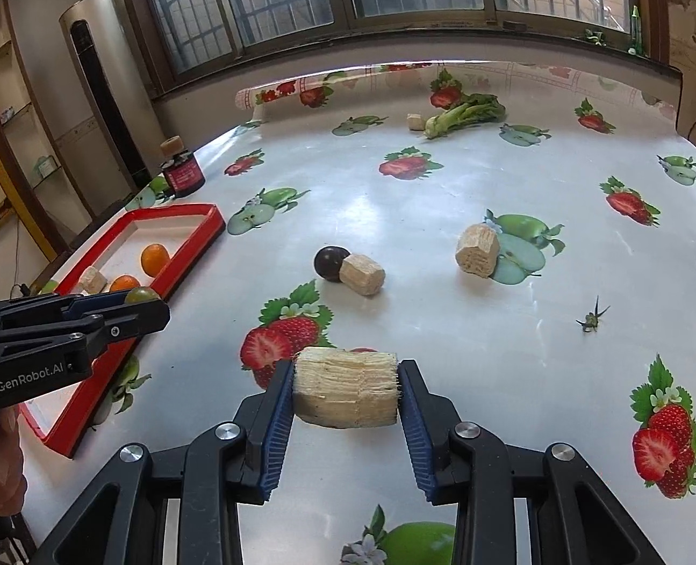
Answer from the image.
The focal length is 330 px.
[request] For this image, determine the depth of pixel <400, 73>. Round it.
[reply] About 0.50 metres
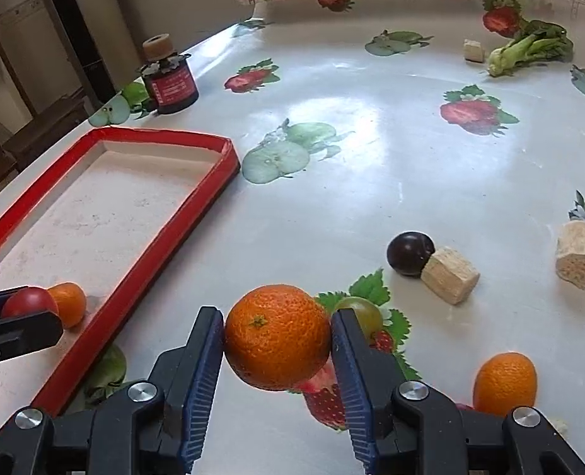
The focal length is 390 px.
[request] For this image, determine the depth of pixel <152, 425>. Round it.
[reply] About 0.07 metres
